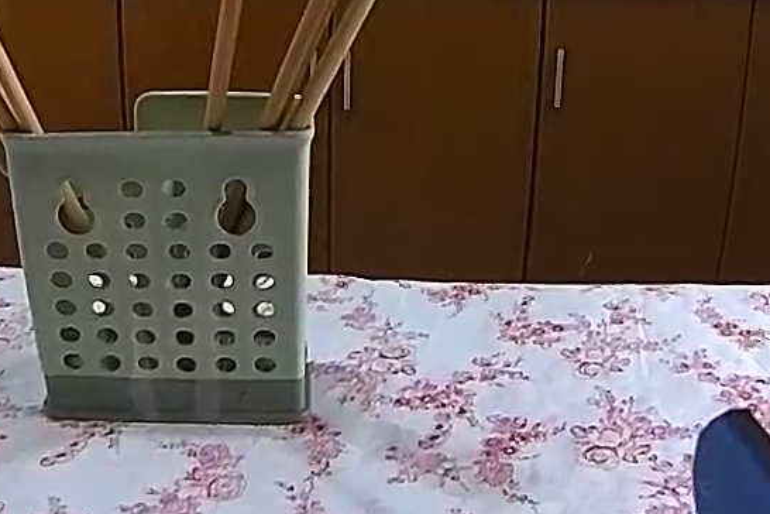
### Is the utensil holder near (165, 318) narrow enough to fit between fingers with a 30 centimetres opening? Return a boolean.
true

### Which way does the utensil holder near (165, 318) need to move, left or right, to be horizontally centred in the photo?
right

